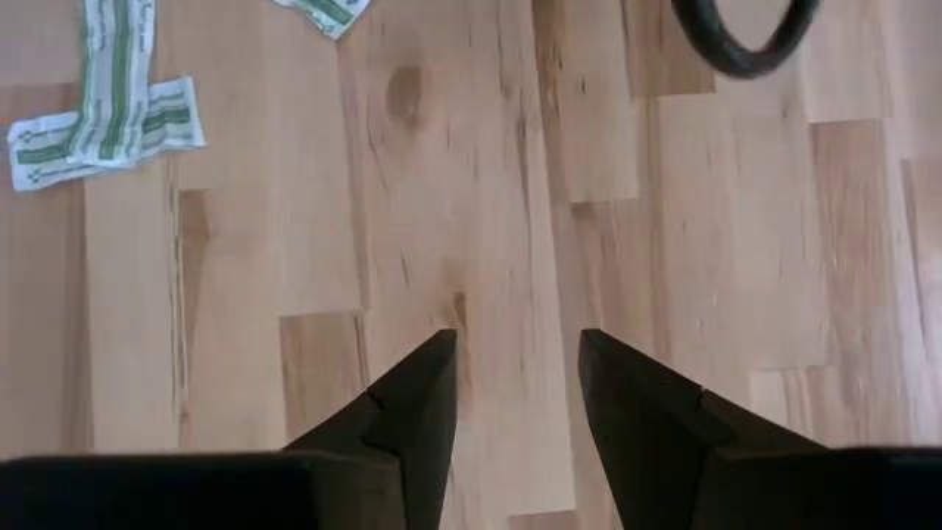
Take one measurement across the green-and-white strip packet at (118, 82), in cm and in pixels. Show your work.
Actual size ~ 3.1 cm
Edges: (83, 79), (146, 85)
Apparent size = sqrt((146 - 83)**2 + (85 - 79)**2) = 63 px
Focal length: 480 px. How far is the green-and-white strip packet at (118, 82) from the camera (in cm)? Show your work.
Distance = focal length * actual size / apparent size = 480 * 3.1 / 63 = 23.6 cm
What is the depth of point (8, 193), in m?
0.23
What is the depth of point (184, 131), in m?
0.23
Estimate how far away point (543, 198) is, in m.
0.23
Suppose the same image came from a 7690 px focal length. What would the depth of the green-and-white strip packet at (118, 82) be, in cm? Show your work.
Distance = focal length * actual size / apparent size = 7690 * 3.1 / 63 = 378.4 cm
